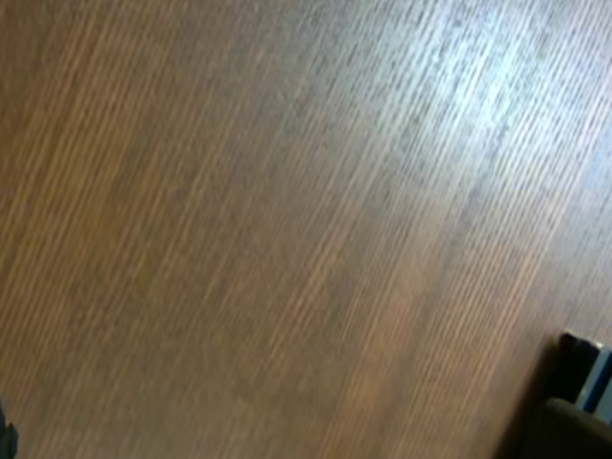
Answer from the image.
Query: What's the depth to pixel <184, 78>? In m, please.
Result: ~0.195 meters
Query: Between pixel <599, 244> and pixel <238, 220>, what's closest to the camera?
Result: pixel <238, 220>
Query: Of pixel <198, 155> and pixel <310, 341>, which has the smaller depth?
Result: pixel <198, 155>
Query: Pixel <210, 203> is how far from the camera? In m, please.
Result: ~0.208 meters
